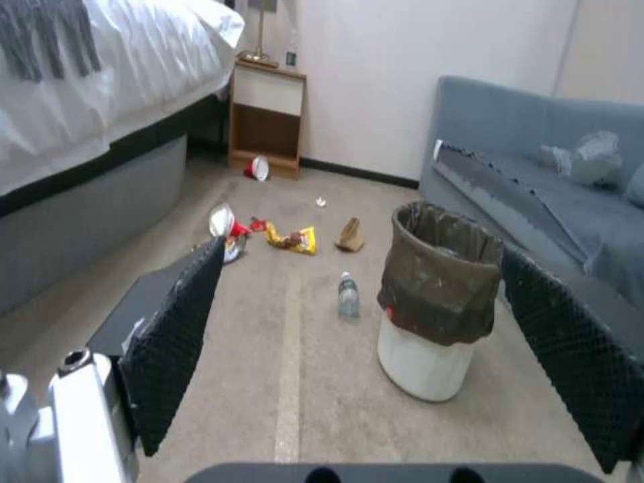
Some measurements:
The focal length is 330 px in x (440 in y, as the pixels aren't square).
Could you work out the distance between point 376,86 and point 312,202, in m? Answer in a sentence. Answer: It comes to 0.74 m.
Could you work out the distance between point 247,92 and point 207,151, in m? Answer in a sentence. Answer: It comes to 0.43 m.
Could you work out the distance between point 430,422 and point 480,451, in m? Answer in a sentence. Answer: It comes to 0.09 m.
Work out how far point 480,451 is from the camera's viewpoint. Answer in m. Tell me briefly. Answer: Close to 0.60 m.
How far off is point 312,202 from whoever took this picture, in m? Tell me briefly. Answer: Looks like 1.53 m.
Determine whether point 333,99 is positioned farther from the camera than point 247,92. True or false? Answer: true
I want to know how far point 430,422 is from the camera. Answer in m. Tell me briefly. Answer: 0.63 m from the camera.
What's the distance to point 376,86 from the camera position, in m? Answer in a sentence. Answer: Its depth is about 1.90 m.
